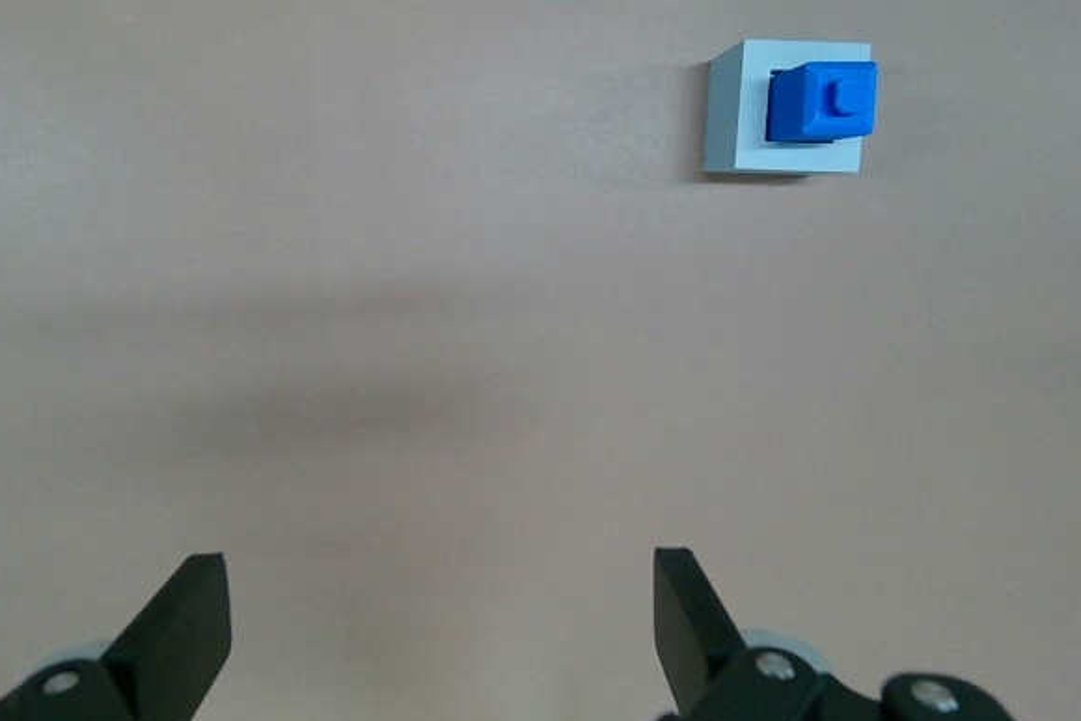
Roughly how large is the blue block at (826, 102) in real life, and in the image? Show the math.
True size ≈ 7.1 cm
Endpoints: (768, 102), (875, 102)
Size in the image = 875 - 768 = 107 px
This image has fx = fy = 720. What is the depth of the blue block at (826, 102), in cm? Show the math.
Depth = focal length × true size / size in the image = 720 × 7.1 / 107 = 47.8 cm
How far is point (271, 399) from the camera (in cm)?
61.8
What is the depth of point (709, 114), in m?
0.572
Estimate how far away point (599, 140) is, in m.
0.590
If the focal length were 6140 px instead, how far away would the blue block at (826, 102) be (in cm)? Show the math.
Depth = focal length × true size / size in the image = 6140 × 7.1 / 107 = 407.4 cm
